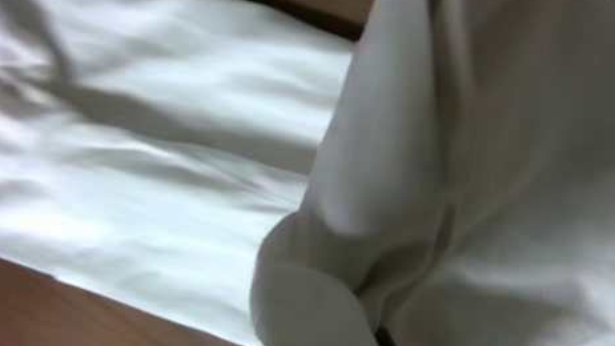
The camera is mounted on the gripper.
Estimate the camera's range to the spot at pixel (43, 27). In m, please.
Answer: 0.208 m.
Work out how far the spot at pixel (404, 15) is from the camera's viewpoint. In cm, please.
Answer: 14.5 cm.
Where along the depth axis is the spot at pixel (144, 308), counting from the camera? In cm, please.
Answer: 26.7 cm.
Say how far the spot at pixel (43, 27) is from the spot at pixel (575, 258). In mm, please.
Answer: 252 mm.
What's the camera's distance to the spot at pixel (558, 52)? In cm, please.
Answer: 14.7 cm.
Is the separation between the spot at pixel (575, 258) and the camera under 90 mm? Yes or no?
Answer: No.
